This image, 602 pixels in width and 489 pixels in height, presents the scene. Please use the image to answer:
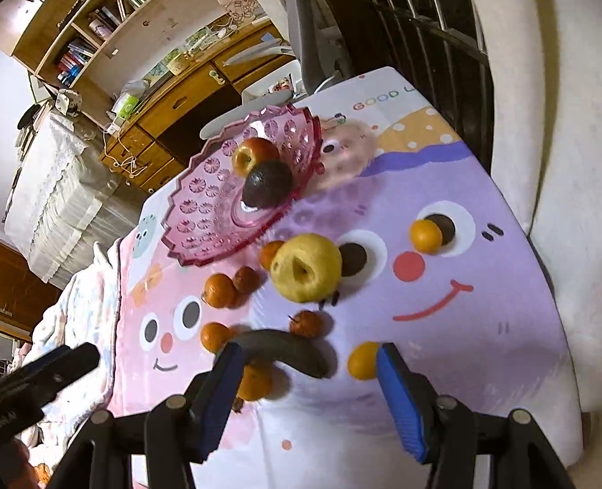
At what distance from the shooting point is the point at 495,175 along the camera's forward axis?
0.795 feet

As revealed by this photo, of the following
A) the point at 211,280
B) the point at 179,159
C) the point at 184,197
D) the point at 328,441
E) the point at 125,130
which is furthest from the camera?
the point at 179,159

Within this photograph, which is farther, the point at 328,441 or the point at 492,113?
the point at 492,113

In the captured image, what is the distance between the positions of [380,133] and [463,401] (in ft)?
1.127

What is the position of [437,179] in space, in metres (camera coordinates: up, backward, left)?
(0.079, -0.286, -0.157)

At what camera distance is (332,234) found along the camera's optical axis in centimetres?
31.9

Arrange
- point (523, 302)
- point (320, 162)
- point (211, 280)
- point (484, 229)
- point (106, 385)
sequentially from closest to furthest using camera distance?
point (523, 302)
point (484, 229)
point (211, 280)
point (320, 162)
point (106, 385)

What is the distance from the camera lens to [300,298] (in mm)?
258

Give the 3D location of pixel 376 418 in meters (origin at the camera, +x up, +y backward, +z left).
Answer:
(-0.156, -0.207, -0.069)

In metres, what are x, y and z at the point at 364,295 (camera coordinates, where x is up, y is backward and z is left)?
(-0.051, -0.268, -0.064)

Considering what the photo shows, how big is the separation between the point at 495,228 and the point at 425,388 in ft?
0.755

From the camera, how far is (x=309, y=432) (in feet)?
0.743

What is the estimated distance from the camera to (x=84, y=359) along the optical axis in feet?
0.398

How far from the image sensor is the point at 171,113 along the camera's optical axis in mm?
1116

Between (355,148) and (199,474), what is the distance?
497 millimetres

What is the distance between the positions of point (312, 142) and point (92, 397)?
96.2 centimetres

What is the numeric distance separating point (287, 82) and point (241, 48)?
329mm

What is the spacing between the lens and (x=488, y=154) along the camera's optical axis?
1.471 ft

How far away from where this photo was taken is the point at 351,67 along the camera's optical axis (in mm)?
765

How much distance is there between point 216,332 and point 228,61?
1026 mm

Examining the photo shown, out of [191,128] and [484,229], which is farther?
[191,128]

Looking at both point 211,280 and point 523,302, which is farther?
point 211,280

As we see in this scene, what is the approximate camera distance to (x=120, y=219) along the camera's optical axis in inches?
56.90
